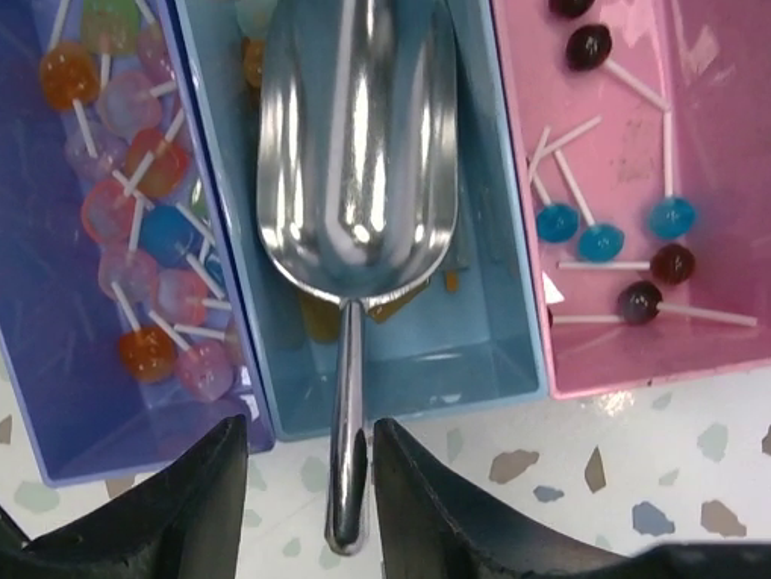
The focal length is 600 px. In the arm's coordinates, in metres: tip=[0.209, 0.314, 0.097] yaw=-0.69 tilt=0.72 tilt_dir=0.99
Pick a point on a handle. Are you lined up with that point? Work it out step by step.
Handle: at (350, 456)
Where the gripper would land if lowered vertically: (316, 410)
Gap right in the image ≈ 0.011 m
Gap up in the image ≈ -0.005 m
Image right, in the arm's axes = (cos(yaw), sin(yaw)) = (cos(-0.69), sin(-0.69)) = (0.771, -0.637)
Image up, in the arm's axes = (-sin(yaw), cos(yaw)) = (0.637, 0.771)
Move = gap right × image right + gap up × image up = 0.011 × (0.771, -0.637) + (-0.005) × (0.637, 0.771) = (0.005, -0.011) m
Goal = tip + move = (0.209, 0.314) + (0.005, -0.011) = (0.214, 0.303) m
Length of the move = √(0.005² + (-0.011)²) = 0.012 m
Lined up (within 0.02 m)? 0.012 < 0.02, so yes
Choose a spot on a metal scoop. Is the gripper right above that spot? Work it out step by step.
Metal scoop: at (356, 150)
Where the gripper would land if lowered vertically: (316, 410)
Gap right in the image ≈ 0.010 m
Gap up in the image ≈ 0.072 m
Image right, in the arm's axes = (cos(yaw), sin(yaw)) = (cos(-0.69), sin(-0.69)) = (0.771, -0.637)
Image up, in the arm's axes = (-sin(yaw), cos(yaw)) = (0.637, 0.771)
Move = gap right × image right + gap up × image up = 0.010 × (0.771, -0.637) + 0.072 × (0.637, 0.771) = (0.054, 0.049) m
Goal = tip + move = (0.209, 0.314) + (0.054, 0.049) = (0.263, 0.363) m
Length of the move = √(0.054² + 0.049²) = 0.073 m
Lined up (within 0.02 m)? 0.073 ≥ 0.02, so no
